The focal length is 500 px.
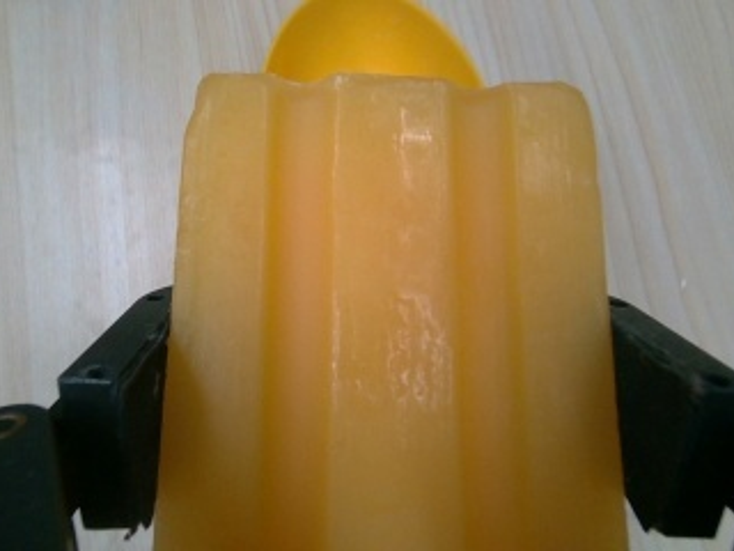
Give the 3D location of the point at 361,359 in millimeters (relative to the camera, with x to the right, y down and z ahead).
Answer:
(-1, 12, 73)

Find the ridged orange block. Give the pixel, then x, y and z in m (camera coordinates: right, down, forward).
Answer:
(381, 334), at (0.002, 0.009, 0.074)

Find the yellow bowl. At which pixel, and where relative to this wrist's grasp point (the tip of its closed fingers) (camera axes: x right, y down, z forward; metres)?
(370, 40), offset (0.001, -0.086, 0.055)

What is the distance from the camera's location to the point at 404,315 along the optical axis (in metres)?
0.075

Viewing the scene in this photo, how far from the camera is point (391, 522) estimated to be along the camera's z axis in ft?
0.230

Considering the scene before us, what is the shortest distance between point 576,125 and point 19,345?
0.682 feet

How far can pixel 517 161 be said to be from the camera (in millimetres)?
82

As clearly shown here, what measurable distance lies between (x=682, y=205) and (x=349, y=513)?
0.215 m

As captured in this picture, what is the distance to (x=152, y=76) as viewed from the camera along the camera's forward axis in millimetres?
215

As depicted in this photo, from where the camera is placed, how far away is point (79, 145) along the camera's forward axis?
0.676 feet

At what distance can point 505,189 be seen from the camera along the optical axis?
0.081 m

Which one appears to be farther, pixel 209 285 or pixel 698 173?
pixel 698 173

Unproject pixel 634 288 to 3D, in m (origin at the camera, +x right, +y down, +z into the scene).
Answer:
(0.109, 0.005, 0.214)

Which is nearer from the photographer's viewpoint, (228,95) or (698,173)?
(228,95)

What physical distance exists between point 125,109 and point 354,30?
11.2 centimetres

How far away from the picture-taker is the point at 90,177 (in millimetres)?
204

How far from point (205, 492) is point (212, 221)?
4.0 cm

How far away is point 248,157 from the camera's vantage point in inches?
3.08

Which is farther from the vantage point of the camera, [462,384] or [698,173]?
[698,173]
